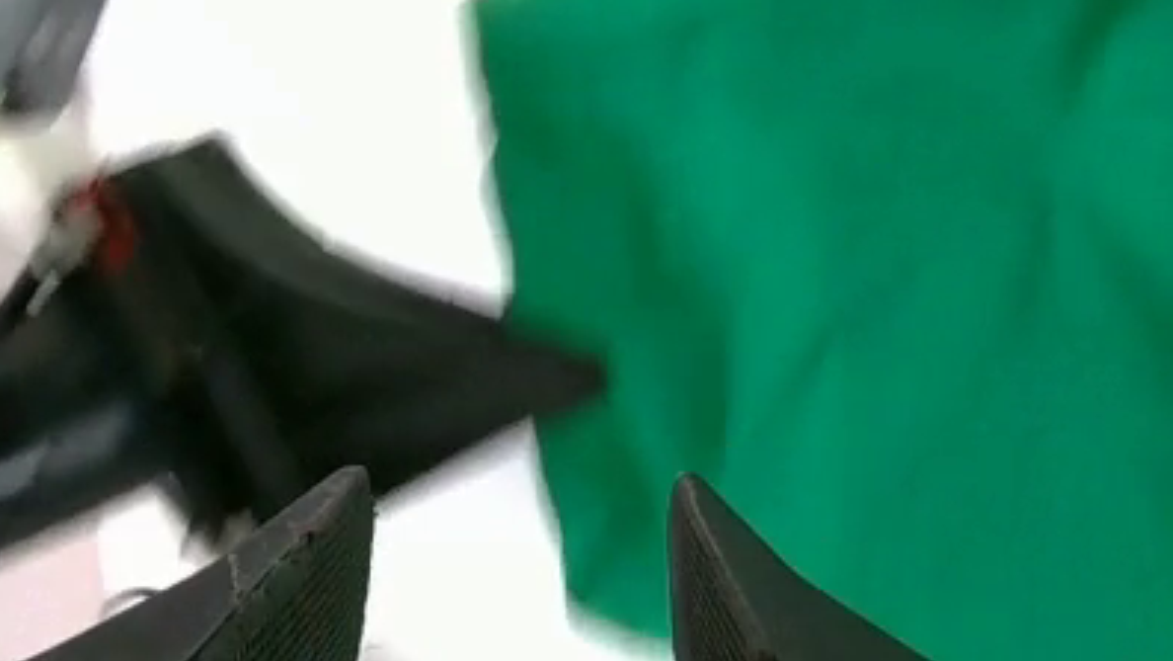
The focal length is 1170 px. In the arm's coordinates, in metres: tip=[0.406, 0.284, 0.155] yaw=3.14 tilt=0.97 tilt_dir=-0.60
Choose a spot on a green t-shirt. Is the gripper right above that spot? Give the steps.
Green t-shirt: pixel (993, 182)
Spot straight below the gripper: (1084, 266)
Offset right in the picture ≈ -0.023 m
Offset up in the picture ≈ 0.013 m
Picture right, in the arm's axes = (cos(yaw), sin(yaw)) = (cos(3.14), sin(3.14)) = (-1.000, 0.002)
Picture up, in the arm's axes = (-sin(yaw), cos(yaw)) = (-0.002, -1.000)
Move = offset right * picture right + offset up * picture up = -0.023 * (-1.000, 0.002) + 0.013 * (-0.002, -1.000) = (0.023, -0.013) m
New position = tip + move = (0.406, 0.284) + (0.023, -0.013) = (0.429, 0.271) m
Length of the move = sqrt(0.023^2 + (-0.013)^2) = 0.026 m
Lined up (within 0.02 m)? 0.026 >= 0.02, so no
